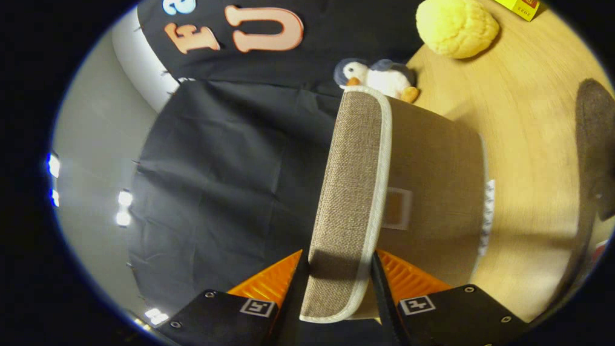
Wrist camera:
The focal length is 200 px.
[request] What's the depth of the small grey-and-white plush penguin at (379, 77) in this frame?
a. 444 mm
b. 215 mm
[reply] a
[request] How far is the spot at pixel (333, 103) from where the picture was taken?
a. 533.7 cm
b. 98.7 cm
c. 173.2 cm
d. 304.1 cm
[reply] b
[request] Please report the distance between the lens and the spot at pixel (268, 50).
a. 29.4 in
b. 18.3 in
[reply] a
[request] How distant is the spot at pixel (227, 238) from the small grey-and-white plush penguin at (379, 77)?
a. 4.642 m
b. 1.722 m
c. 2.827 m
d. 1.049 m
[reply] d
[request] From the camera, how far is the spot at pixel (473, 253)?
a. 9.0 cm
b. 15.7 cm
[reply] b
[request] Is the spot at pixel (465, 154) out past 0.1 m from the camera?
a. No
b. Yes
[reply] b
